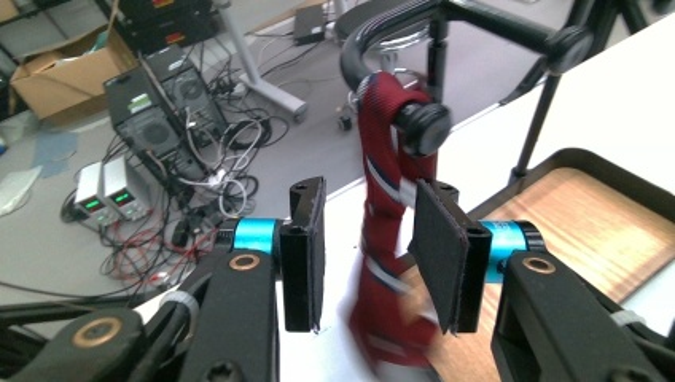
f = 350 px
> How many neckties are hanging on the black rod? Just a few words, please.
Just one
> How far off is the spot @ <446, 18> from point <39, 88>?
2.32m
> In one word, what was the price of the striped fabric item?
Unknown
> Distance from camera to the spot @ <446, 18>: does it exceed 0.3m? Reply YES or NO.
NO
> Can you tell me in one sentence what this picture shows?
A robot gripper with two black jaws is positioned around a red striped necktie hanging from a black rod, with a wood-bottomed tray beside it and electronics and cables on the floor behind.
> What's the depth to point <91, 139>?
1.80m
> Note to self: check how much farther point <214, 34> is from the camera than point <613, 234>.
2.10m
